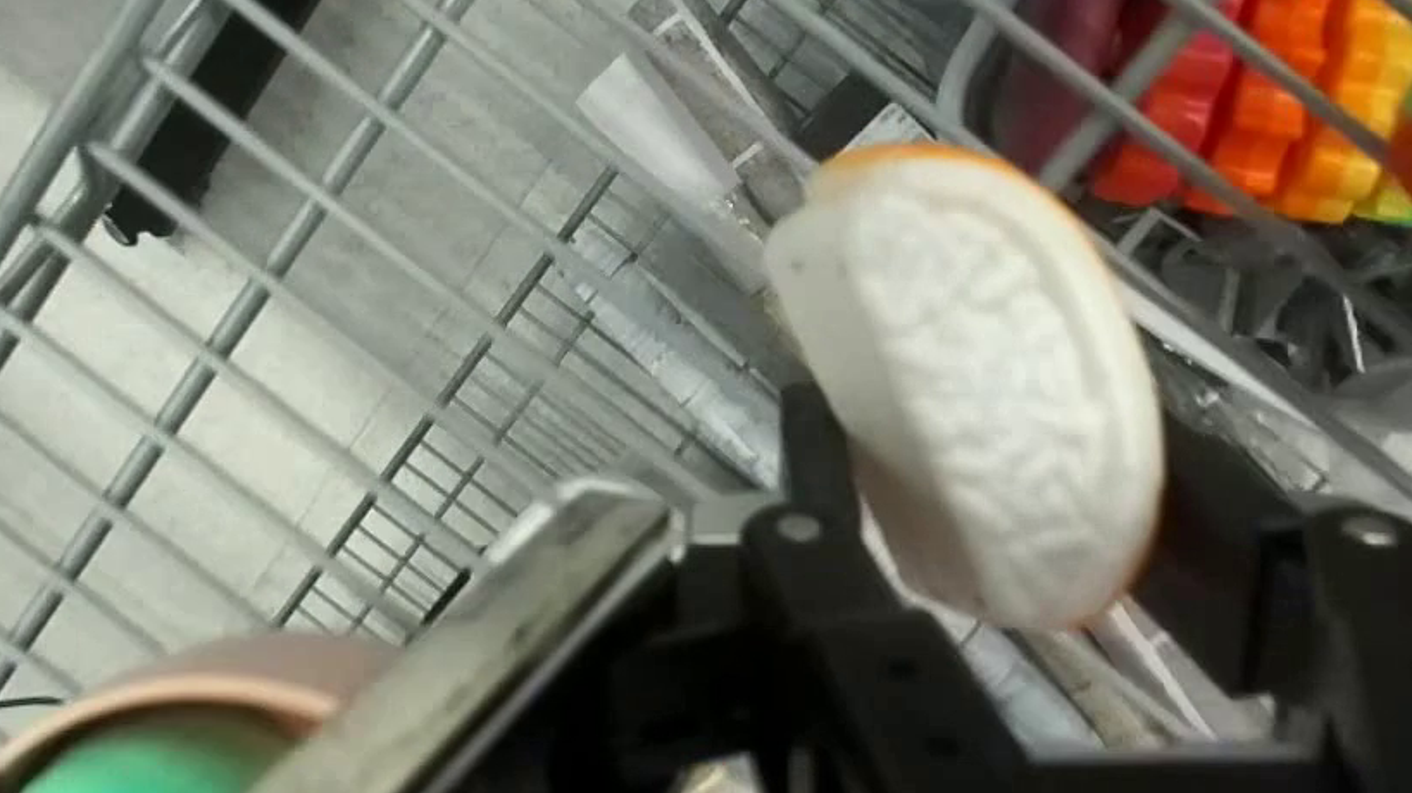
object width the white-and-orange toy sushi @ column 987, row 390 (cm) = 4
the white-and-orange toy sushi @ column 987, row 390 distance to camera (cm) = 15
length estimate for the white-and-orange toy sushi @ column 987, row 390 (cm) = 6
